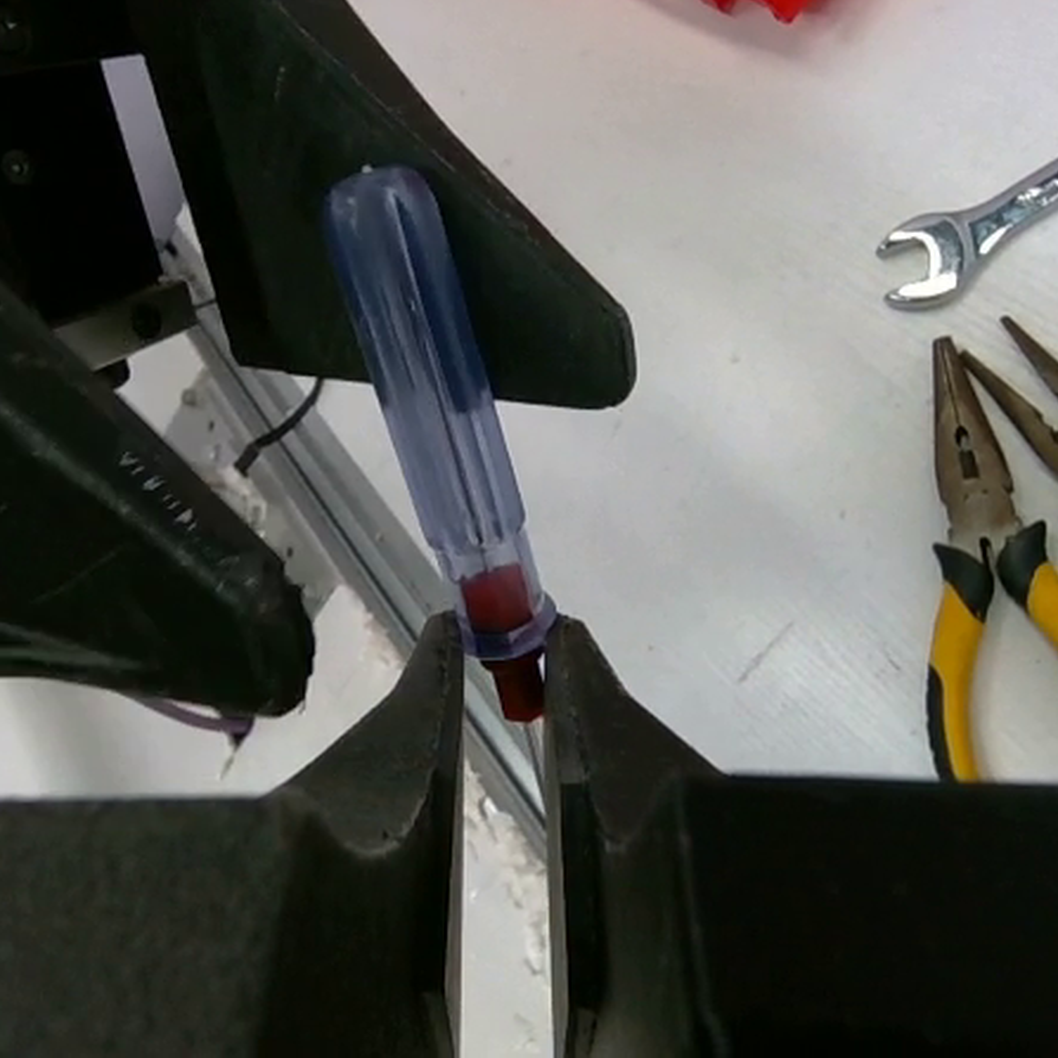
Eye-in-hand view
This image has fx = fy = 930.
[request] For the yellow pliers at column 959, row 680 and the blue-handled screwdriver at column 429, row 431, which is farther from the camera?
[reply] The yellow pliers.
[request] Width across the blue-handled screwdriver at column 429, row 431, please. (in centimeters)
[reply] Probably around 1.5 cm.
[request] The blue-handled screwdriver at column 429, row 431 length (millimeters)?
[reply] Maybe 82 mm.
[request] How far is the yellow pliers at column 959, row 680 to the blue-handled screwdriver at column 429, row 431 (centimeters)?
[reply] Roughly 22.5 cm in a straight line.
